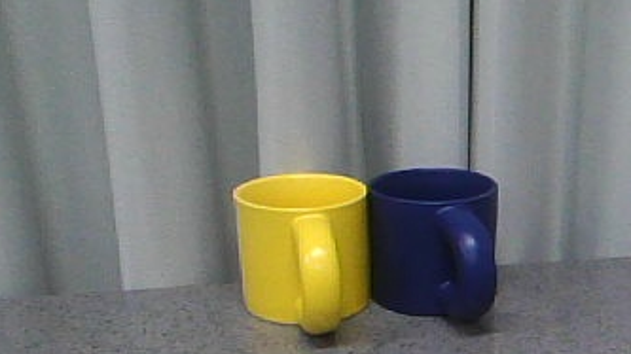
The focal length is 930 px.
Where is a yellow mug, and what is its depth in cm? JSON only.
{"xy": [304, 231], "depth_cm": 57.5}
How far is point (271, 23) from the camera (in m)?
0.621
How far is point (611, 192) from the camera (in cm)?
71.8
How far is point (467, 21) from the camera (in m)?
0.647
